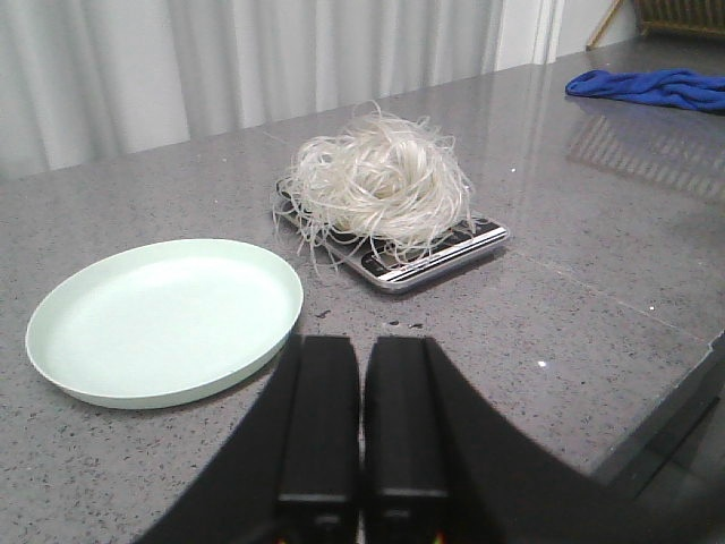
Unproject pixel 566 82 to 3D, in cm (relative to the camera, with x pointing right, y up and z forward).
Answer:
(38.0, 30.8, 104.5)

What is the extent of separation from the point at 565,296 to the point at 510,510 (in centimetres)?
40.2

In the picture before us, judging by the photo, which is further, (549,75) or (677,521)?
(549,75)

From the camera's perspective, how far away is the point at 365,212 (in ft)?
1.451

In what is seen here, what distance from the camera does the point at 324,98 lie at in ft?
2.917

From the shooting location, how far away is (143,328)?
15.63 inches

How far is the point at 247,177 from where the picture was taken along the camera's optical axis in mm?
651

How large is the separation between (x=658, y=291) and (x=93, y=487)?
415mm

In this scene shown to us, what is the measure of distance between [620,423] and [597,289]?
0.145m

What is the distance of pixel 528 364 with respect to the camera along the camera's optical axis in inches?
14.55

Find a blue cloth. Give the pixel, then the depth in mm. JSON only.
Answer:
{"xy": [651, 86], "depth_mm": 926}

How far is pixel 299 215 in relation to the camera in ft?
1.600

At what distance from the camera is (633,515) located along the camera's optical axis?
0.063m

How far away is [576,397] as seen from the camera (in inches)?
13.55

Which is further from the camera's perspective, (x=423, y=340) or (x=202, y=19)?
(x=202, y=19)

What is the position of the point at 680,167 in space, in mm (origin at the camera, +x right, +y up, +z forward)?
(383, 96, 677)

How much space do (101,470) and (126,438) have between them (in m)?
0.022

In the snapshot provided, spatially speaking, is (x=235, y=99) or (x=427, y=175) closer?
(x=427, y=175)
